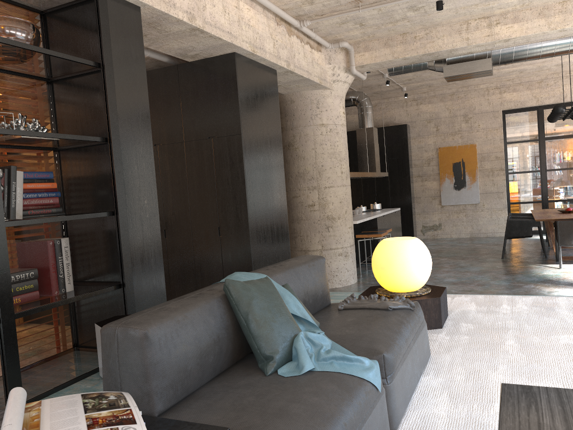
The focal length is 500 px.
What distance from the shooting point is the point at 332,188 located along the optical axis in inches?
299

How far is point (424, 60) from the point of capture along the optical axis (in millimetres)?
7403

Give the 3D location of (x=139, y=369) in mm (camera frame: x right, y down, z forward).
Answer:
(-490, 516, 1655)

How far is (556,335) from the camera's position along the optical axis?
129 inches

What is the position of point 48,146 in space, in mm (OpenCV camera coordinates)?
(-1731, -499, 3615)

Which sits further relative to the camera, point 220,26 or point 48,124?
point 220,26

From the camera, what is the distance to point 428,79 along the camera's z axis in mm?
11190

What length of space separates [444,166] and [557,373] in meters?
10.7

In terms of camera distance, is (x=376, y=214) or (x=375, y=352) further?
(x=376, y=214)

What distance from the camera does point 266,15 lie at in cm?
554

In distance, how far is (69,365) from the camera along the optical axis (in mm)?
3375

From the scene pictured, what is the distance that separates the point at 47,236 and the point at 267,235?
2487 millimetres

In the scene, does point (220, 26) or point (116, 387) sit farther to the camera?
point (220, 26)

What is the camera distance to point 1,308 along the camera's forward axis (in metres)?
2.64

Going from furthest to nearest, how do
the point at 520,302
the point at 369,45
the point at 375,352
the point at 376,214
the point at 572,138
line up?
the point at 572,138, the point at 376,214, the point at 369,45, the point at 520,302, the point at 375,352

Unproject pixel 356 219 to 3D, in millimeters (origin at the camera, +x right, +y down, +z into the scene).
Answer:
(1219, 83, 8680)

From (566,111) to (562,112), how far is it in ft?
1.17

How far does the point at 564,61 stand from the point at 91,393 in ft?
38.3

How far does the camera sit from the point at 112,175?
3.45 metres

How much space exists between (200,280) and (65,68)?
277 cm

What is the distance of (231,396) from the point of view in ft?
5.83

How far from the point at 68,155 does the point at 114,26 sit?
3.27ft

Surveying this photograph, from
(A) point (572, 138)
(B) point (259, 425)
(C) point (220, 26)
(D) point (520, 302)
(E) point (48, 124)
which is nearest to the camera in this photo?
(B) point (259, 425)
